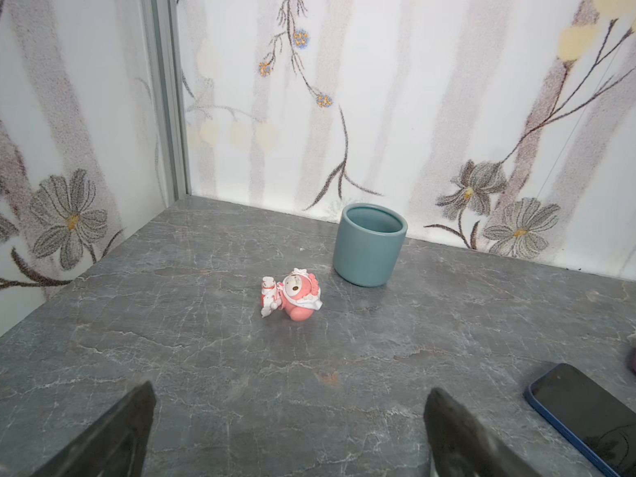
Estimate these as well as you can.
**For the blue-edged phone and the teal cup, which is farther from the gripper's fingertips?**
blue-edged phone

**Euclidean distance to the gripper's fingertips: which is larger, that of the small pink figurine or that of the blue case at (533, 400)? Name the object.**
blue case

